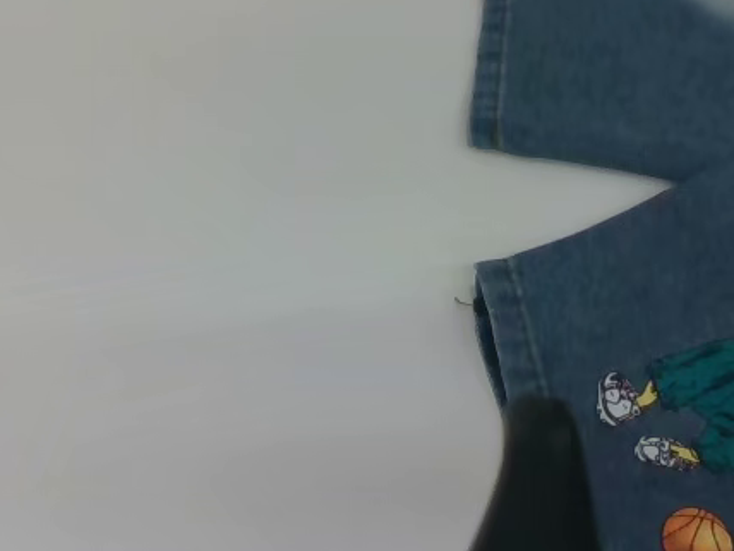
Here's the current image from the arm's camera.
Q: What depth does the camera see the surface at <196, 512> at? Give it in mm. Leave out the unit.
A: 446
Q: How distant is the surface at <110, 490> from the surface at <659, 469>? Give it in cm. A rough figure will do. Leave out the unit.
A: 23
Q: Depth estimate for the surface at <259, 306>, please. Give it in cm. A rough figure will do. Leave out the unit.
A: 50
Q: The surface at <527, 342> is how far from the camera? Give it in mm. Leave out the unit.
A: 478
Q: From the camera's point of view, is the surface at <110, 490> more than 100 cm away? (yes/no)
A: no
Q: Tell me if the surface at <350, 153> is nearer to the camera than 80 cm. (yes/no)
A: yes
